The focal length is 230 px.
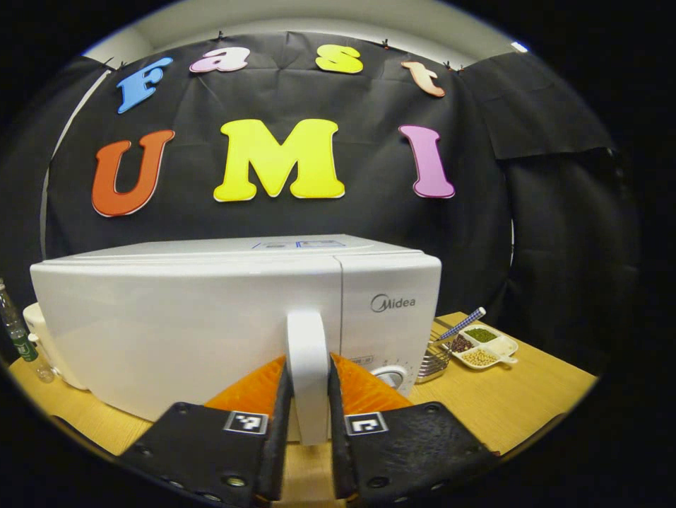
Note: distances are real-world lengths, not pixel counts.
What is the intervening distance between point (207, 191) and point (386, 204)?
47.9cm

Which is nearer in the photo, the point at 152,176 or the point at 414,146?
the point at 152,176

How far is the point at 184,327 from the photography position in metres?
0.105

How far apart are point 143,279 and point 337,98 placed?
75.2 cm

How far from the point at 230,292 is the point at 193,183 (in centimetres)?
53.0

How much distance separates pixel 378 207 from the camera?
59.5 cm

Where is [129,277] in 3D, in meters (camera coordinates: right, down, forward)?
(-0.127, 0.016, 0.093)

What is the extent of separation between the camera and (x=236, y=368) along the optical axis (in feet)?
0.375

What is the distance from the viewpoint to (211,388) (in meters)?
0.111

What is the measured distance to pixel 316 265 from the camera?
0.401 ft

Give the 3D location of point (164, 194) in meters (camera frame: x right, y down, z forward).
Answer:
(-0.448, -0.182, 0.445)

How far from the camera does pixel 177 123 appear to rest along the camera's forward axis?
42.7cm

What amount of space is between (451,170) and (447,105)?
1.196ft

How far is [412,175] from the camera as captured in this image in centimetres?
61.5

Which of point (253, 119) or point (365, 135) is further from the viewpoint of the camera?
point (365, 135)

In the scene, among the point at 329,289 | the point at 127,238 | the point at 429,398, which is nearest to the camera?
the point at 329,289

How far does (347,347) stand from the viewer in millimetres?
130
